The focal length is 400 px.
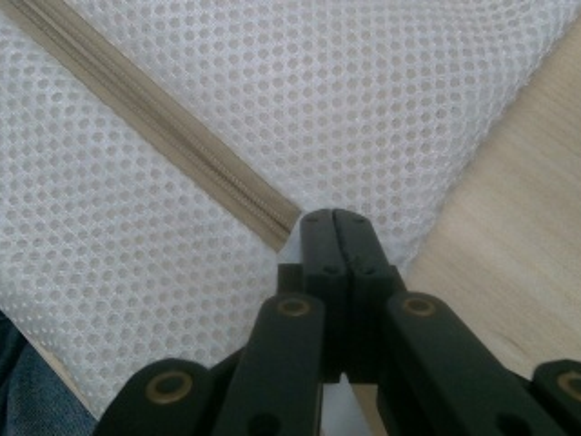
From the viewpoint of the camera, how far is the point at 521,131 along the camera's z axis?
114 millimetres

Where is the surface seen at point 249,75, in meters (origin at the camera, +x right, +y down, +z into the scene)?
(-0.012, -0.043, 0.119)

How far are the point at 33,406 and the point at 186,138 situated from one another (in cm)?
14.9

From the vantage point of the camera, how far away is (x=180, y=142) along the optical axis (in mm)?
114

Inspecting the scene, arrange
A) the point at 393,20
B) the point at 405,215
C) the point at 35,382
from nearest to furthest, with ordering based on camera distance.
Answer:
1. the point at 405,215
2. the point at 393,20
3. the point at 35,382

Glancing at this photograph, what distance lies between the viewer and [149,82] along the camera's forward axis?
0.120 meters

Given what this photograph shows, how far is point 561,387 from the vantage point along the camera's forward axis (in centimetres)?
5.1

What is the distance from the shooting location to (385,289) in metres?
0.070

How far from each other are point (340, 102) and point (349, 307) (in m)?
0.066

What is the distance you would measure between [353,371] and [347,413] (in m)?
0.021

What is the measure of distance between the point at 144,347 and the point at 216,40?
0.292ft

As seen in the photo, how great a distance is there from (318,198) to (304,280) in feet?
0.101

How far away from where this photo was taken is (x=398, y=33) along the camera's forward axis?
0.372 feet

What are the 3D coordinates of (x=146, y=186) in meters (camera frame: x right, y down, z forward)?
(-0.035, -0.008, 0.097)

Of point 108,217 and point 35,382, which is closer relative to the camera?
point 108,217

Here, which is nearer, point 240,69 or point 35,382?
point 240,69

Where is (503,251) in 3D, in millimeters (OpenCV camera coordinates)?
(60, 10, 110)

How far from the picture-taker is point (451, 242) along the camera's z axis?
0.113m

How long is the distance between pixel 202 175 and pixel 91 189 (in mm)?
28

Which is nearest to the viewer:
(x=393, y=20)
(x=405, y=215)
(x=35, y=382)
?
(x=405, y=215)

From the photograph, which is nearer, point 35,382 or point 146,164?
point 146,164

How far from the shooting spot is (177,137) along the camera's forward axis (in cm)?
11.5

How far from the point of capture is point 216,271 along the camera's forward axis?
0.306 ft
